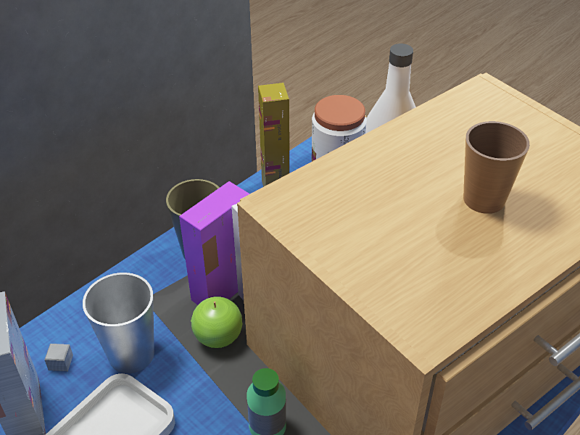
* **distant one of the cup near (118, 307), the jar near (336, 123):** The jar
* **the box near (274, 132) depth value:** 117.0 cm
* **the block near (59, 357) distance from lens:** 100.6 cm
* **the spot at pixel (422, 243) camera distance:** 82.6 cm
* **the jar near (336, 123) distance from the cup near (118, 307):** 44.3 cm
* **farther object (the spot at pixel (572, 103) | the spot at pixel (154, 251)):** The spot at pixel (572, 103)
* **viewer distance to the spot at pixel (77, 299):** 110.9 cm
